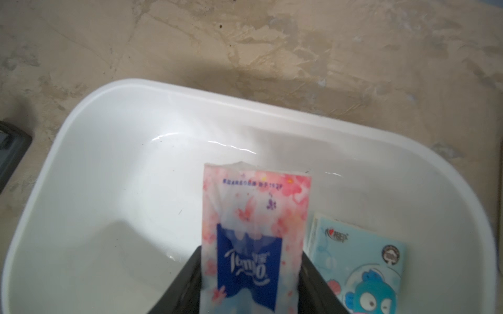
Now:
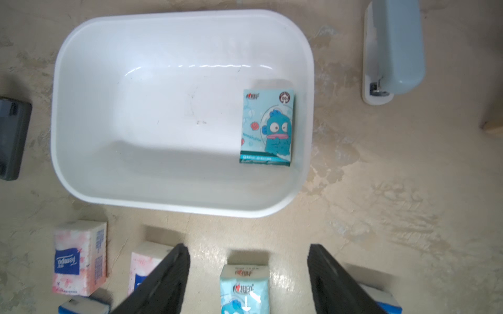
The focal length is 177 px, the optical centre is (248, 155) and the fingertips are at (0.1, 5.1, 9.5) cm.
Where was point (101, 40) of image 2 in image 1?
[138, 102]
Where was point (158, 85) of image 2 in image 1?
[194, 161]
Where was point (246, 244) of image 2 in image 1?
out of view
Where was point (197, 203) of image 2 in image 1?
out of view
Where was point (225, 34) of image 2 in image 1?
[320, 142]
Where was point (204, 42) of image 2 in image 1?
[278, 138]
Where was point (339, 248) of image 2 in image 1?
out of view
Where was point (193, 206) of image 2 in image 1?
out of view
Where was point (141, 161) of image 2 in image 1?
[141, 262]
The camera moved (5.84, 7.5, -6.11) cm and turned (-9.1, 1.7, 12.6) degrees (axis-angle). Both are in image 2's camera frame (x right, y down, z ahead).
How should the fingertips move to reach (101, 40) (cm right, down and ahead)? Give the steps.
Same point in image 1: (138, 102)
Lens distortion: small, but non-square pixels can throw off triangulation
Depth by eye ≈ 17.9 cm
Right of the camera ≈ -15.0 cm
Down from the camera ≈ -10.9 cm
From the fingertips = (right, down, depth) - fingertips = (-15.0, -10.9, 17.9) - (0.1, 5.1, 9.5) = (-15.1, -16.0, 8.4) cm
Between the fingers? no
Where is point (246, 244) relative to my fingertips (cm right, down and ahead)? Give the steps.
Same point in image 1: out of view, so can't triangulate
Depth by eye ≈ 21.8 cm
Right of the camera ≈ -0.2 cm
Down from the camera ≈ 10.3 cm
From the fingertips = (right, down, depth) - fingertips = (-0.2, 10.3, 21.8) - (0.1, 5.1, 9.5) = (-0.3, 5.2, 12.3) cm
Between the fingers? no
